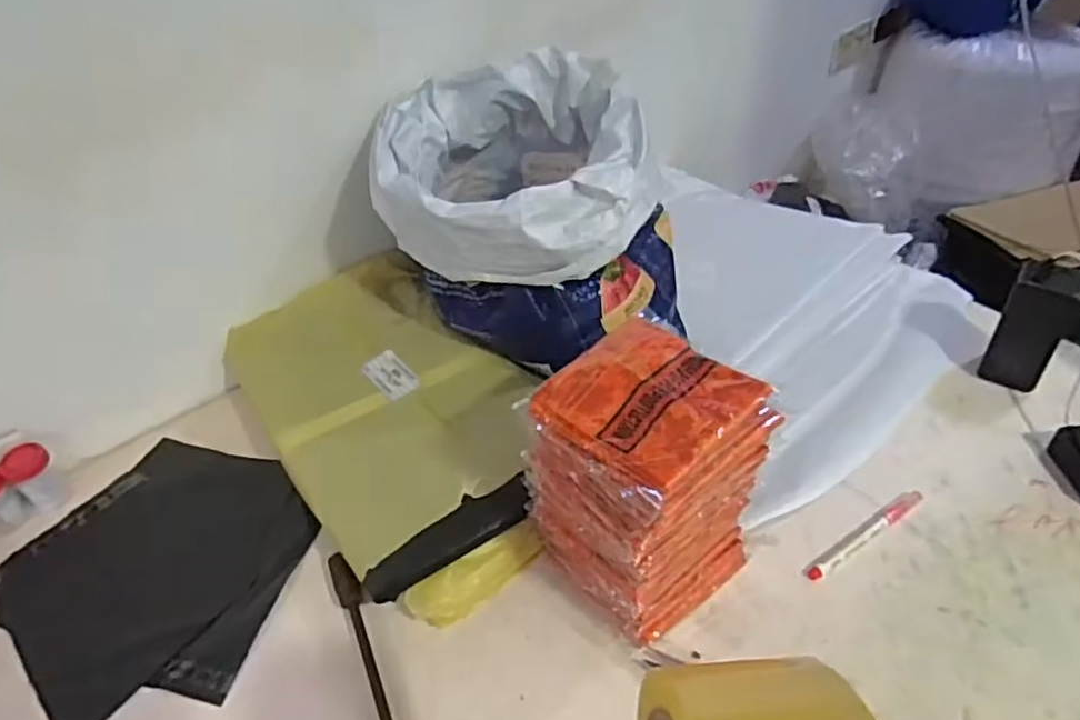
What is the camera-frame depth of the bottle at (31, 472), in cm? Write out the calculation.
Edges: (16, 444), (48, 512)
Real span across the view: about 7.9 cm
Apparent span = sqrt((48 - 16)^2 + (512 - 444)^2) = 75 px
Focal length: about 700 px
Distance = focal length * real span / apparent span = 700 * 7.9 / 75 = 73.7 cm
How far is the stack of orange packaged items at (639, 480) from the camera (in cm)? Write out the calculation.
Edges: (564, 573), (764, 382)
Real span across the view: about 22.4 cm
Apparent span = sqrt((764 - 564)^2 + (573 - 382)^2) = 277 px
Distance = focal length * real span / apparent span = 700 * 22.4 / 277 = 56.6 cm
